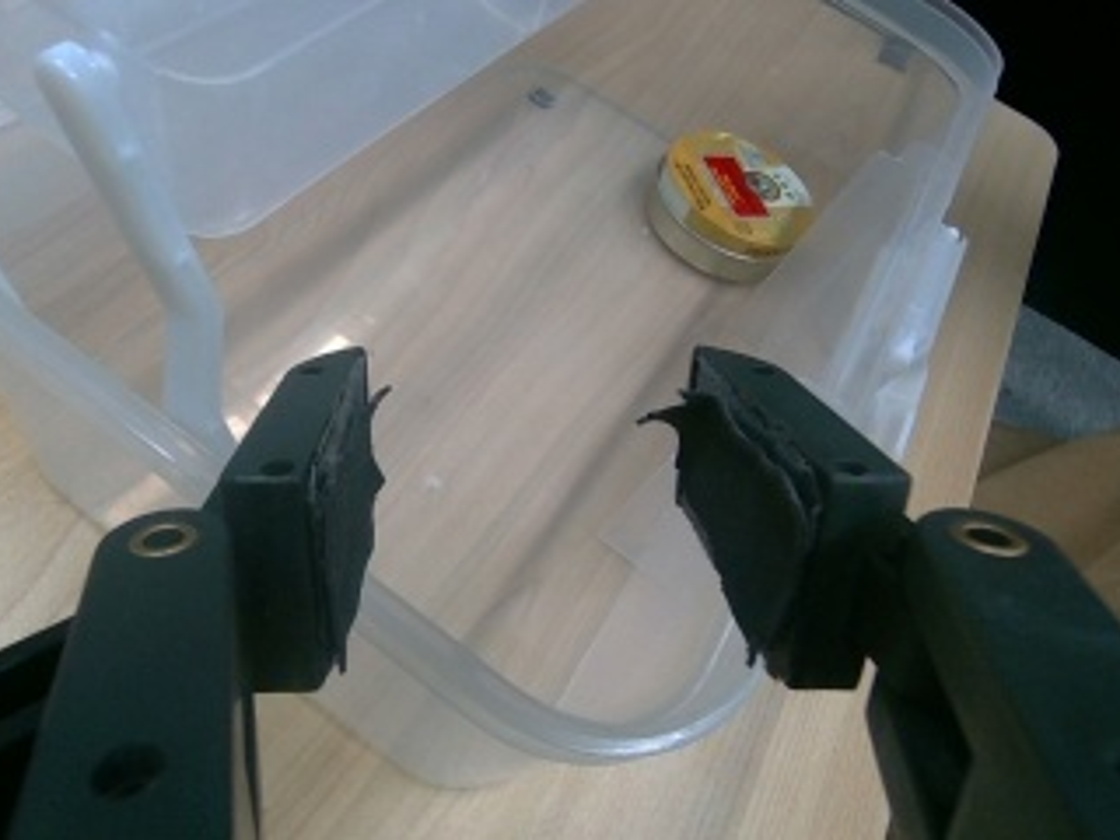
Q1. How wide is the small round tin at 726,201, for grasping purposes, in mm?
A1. 63 millimeters

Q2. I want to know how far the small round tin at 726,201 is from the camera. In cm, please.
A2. 31.6 centimeters

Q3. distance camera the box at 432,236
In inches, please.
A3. 11.9 inches

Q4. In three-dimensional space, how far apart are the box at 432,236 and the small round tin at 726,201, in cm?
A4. 12.4 centimeters

